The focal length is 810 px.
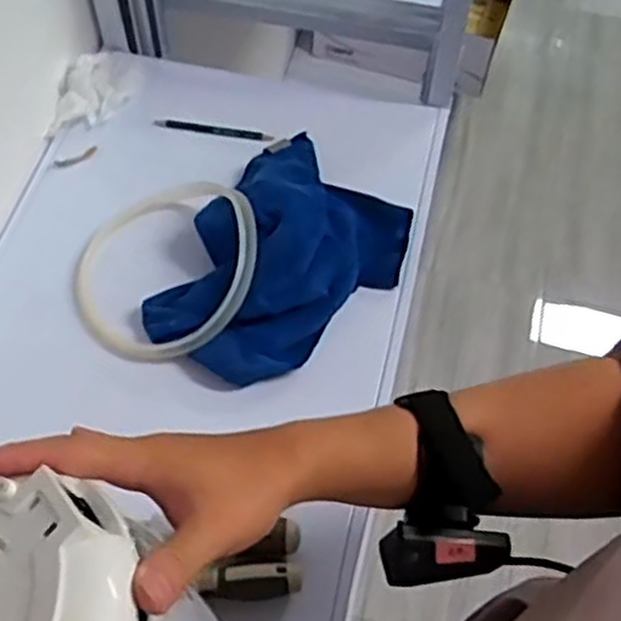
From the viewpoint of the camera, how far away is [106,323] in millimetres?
765

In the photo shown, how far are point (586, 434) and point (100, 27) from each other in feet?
2.44

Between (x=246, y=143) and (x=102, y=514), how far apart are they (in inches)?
22.40

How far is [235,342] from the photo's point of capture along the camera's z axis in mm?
721

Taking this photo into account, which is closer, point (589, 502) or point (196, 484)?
point (196, 484)

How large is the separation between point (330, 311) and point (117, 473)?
354 mm

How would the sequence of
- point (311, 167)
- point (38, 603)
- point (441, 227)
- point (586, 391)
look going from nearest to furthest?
point (38, 603), point (586, 391), point (311, 167), point (441, 227)

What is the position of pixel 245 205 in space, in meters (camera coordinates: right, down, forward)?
(-0.061, -0.098, 0.758)

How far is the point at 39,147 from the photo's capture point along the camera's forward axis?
0.87 m

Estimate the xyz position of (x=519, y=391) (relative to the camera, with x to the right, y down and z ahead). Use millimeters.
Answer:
(124, 48, 481)

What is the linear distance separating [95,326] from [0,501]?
1.219ft

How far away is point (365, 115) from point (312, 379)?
1.127ft

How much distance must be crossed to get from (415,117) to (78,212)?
397 millimetres

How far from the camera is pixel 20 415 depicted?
72.2 centimetres

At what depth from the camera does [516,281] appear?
80.73 inches

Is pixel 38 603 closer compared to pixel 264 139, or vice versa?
pixel 38 603

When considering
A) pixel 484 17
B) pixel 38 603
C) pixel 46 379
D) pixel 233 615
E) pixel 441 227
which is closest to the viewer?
pixel 38 603

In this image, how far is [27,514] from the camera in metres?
0.39

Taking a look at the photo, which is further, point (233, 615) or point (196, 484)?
point (233, 615)

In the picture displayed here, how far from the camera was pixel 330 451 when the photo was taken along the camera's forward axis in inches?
17.70

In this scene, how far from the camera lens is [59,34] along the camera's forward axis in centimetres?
87.6

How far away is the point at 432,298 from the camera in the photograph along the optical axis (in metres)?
2.02

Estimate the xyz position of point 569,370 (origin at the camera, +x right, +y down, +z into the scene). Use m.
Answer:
(0.157, 0.037, 0.492)
